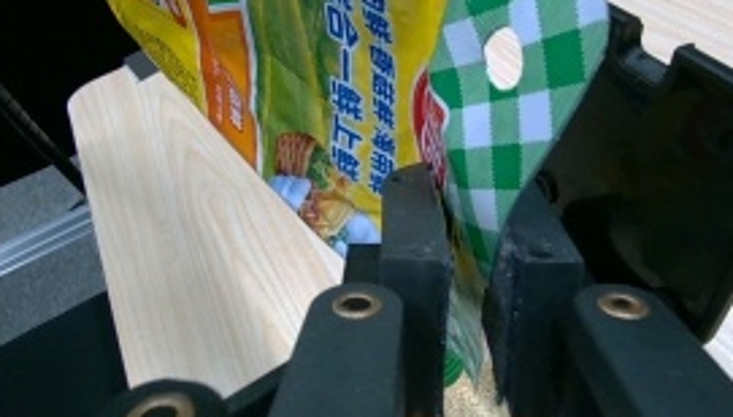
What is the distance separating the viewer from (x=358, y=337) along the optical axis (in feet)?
0.208

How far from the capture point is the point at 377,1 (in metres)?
0.090

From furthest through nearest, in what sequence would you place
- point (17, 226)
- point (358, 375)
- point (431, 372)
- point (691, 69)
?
1. point (17, 226)
2. point (691, 69)
3. point (431, 372)
4. point (358, 375)

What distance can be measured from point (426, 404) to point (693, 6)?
401mm

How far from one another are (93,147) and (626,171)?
0.388 metres

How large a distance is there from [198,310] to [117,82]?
0.849ft

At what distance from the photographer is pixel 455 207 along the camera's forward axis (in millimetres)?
91

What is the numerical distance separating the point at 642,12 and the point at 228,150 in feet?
0.969

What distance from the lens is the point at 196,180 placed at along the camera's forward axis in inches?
14.76

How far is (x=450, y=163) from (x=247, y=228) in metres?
0.259

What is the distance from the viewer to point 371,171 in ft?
0.437

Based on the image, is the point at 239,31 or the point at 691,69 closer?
the point at 691,69

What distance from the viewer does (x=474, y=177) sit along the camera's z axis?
8.4cm

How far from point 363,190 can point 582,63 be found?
0.083 meters

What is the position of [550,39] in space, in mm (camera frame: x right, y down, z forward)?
(22, -20, 69)

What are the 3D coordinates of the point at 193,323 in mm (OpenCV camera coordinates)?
(-85, 57, 300)

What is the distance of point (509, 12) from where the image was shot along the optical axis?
0.071 meters

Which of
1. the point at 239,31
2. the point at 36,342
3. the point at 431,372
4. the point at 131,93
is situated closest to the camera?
the point at 431,372

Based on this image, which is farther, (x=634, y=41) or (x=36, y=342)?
(x=36, y=342)

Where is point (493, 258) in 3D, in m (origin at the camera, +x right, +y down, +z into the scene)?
(0.018, 0.007, 0.082)

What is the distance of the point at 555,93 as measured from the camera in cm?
7.0

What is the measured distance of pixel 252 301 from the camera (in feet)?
0.987
